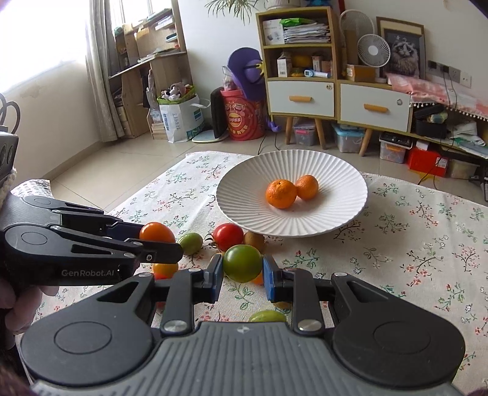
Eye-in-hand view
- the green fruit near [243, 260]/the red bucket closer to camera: green fruit
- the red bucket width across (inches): 9.3
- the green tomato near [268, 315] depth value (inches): 7.1
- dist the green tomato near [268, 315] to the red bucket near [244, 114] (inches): 52.5
